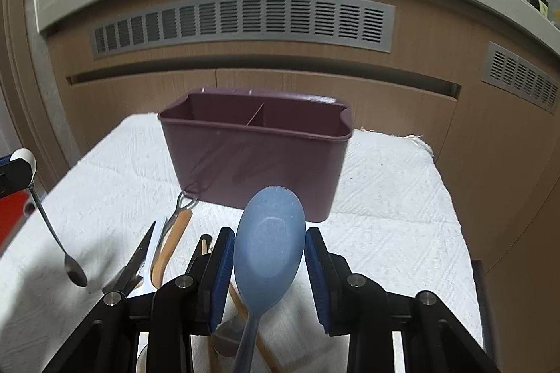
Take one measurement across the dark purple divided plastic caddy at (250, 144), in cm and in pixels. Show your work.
Physical size ≈ 13.3 cm
Edges: (239, 207), (261, 91)
Size in pixels = sqrt((261 - 239)^2 + (207 - 91)^2) = 118 px
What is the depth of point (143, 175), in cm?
32.0
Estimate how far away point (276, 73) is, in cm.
38.8
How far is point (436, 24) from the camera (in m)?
0.271
